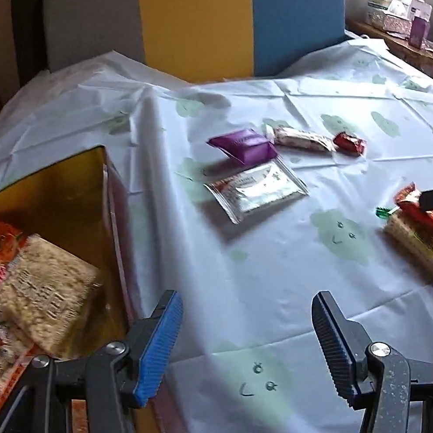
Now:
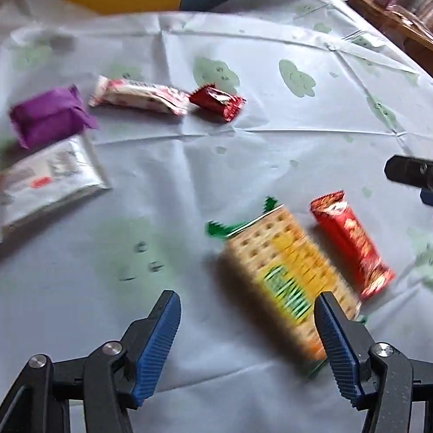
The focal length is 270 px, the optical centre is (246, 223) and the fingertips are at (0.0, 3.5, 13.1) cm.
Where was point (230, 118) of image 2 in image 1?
[360, 152]
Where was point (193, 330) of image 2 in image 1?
[381, 269]
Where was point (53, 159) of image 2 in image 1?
[265, 173]
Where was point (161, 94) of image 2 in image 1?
[316, 138]
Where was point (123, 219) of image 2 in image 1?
[323, 210]
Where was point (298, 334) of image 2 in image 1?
out of view
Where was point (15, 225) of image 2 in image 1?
[250, 212]
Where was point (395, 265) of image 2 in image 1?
out of view
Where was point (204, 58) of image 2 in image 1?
[325, 114]
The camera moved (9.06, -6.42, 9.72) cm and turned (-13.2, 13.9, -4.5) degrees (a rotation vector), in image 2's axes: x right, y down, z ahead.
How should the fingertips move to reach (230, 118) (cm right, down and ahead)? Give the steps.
Same point in image 1: (360, 152)
Lens distortion: too large to triangulate
Depth by eye ≈ 20.9 cm
Right of the camera ≈ -1.3 cm
Down from the camera ≈ -8.7 cm
Offset = (right, down, depth) - fingertips = (-1.3, -8.7, 20.9) - (0.0, 3.5, 13.1) = (-1.3, -12.2, 7.8) cm
Would the fingertips close on that exact spot? no
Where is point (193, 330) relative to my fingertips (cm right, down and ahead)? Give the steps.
Same point in image 1: (381, 269)
Lens distortion: significant, but it mostly cancels in the depth
Corrected for the turn = (381, 269) rotated by (13.2, -13.9, 4.5) degrees = (304, 212)
Parallax in y = 212 - 330 = -118 px
Pixels from centre = 212 - 223 = -11 px
Depth = (focal length * move down - pixels from centre * move ahead) / parallax = (270 * (-6.42) - (-11) * 9.72) / (-118) = (-1733.4 - (-106.92)) / (-118) = -1626.48 / (-118) = 13.8 cm
Right of the camera ≈ -2.9 cm
Down from the camera ≈ 5.8 cm
Offset = (right, down, depth) - fingertips = (-2.9, 5.8, 13.8) - (0.0, 3.5, 13.1) = (-2.9, 2.3, 0.7) cm
Would the fingertips close on that exact spot? no
